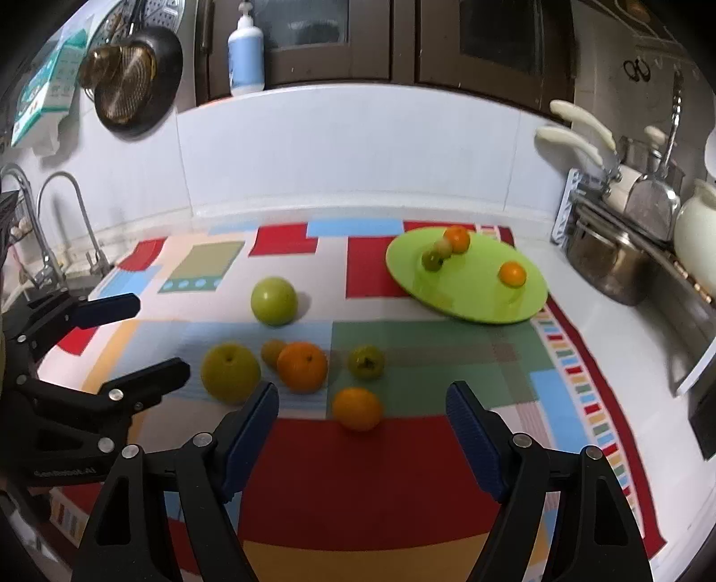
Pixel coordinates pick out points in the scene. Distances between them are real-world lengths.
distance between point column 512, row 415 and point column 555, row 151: 18.9 inches.
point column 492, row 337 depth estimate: 10.3 inches.
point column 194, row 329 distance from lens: 10.4 inches.
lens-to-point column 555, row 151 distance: 14.2 inches.
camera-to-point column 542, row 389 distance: 8.2 inches.
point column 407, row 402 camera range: 8.2 inches.
